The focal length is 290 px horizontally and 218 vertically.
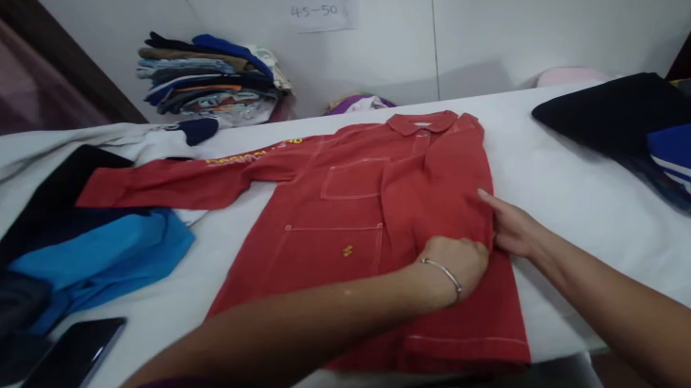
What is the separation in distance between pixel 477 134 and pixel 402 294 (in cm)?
47.8

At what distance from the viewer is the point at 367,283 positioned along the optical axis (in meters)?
0.326

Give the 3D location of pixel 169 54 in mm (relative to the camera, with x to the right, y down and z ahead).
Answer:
(-650, -681, 1083)

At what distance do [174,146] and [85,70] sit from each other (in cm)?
139.4

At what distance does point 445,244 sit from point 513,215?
0.406 ft

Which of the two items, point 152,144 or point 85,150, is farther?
point 152,144

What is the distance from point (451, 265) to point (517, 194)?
0.305 metres

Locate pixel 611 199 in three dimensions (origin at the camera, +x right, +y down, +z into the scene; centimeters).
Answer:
(47.8, 2.1, 47.3)

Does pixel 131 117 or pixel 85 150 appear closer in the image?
pixel 85 150

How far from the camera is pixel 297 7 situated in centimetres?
110.3

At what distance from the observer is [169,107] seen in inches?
48.08

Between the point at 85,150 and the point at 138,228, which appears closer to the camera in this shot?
the point at 138,228

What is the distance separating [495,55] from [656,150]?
47.57 inches

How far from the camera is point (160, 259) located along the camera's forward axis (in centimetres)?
60.8

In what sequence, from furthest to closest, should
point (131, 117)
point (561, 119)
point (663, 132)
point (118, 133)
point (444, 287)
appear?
point (131, 117)
point (118, 133)
point (561, 119)
point (663, 132)
point (444, 287)

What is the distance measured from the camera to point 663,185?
17.64 inches

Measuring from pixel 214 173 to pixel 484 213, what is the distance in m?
0.562

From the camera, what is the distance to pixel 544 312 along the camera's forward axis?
398 millimetres

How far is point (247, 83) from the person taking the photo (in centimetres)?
112.6

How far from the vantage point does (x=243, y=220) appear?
65.0 cm

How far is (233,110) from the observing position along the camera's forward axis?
1.191 m

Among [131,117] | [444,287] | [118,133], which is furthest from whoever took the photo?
[131,117]

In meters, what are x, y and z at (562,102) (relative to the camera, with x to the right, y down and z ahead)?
(0.559, -0.302, 0.627)
